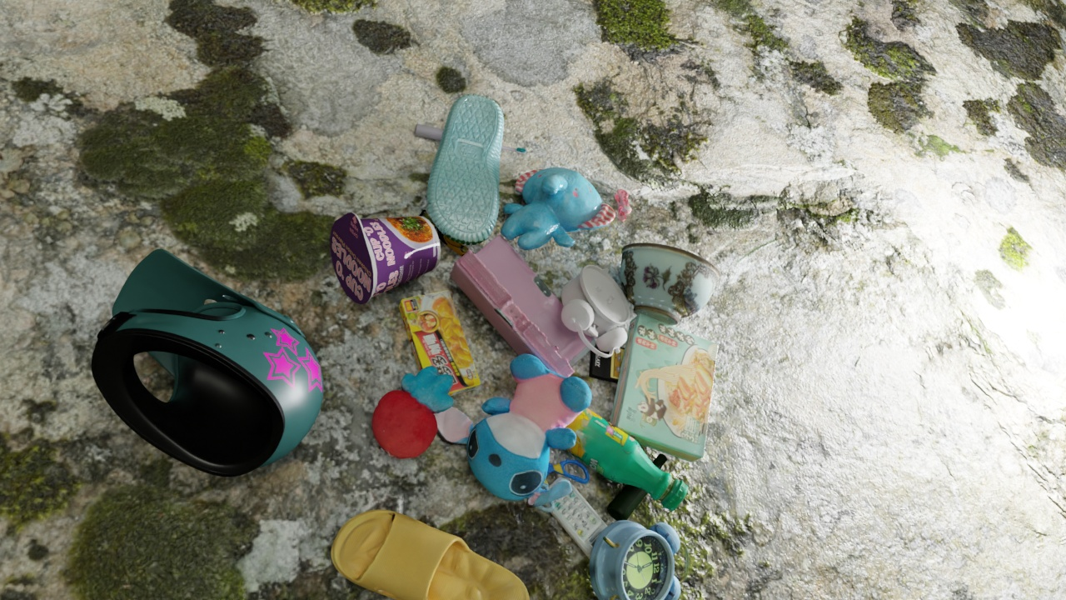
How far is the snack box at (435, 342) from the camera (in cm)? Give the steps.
Opposite edges: (421, 295), (457, 392)
Real span ≈ 14.8 cm
Span in pixels = √((457 − 421)² + (392 − 295)²) = 103 px
Focal length ≈ 760 px
Distance = focal length × real span / span in pixels = 760 × 14.8 / 103 = 109.2 cm
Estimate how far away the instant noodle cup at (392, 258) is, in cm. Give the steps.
Opposite edges: (329, 250), (440, 250)
Real span ≈ 15.7 cm
Span in pixels = 440 − 329 = 111 px
Distance = focal length × real span / span in pixels = 760 × 15.7 / 111 = 107.5 cm
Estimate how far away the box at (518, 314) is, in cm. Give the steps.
Opposite edges: (466, 253), (574, 373)
Real span ≈ 23.7 cm
Span in pixels = √((574 − 466)² + (373 − 253)²) = 161 px
Distance = focal length × real span / span in pixels = 760 × 23.7 / 161 = 111.9 cm
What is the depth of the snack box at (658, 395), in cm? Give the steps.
Opposite edges: (682, 330), (658, 451)
Real span ≈ 18.8 cm
Span in pixels = √((682 − 658)² + (451 − 330)²) = 123 px
Distance = focal length × real span / span in pixels = 760 × 18.8 / 123 = 116.2 cm
